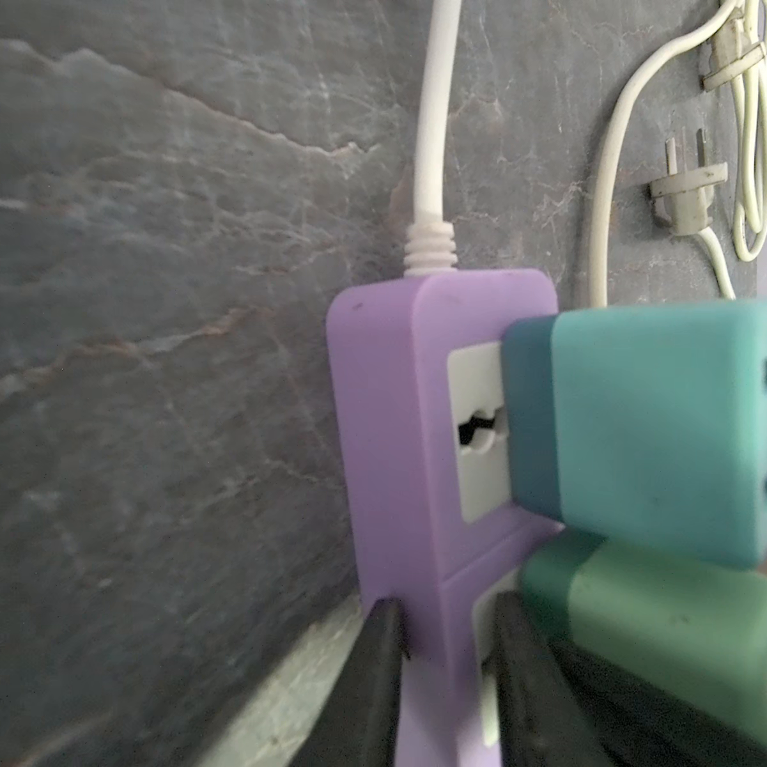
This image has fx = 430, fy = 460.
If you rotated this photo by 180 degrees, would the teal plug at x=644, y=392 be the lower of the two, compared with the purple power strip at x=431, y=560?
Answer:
yes
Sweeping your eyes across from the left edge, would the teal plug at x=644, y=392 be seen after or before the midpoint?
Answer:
after
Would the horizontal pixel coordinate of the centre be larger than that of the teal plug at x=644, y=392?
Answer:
no
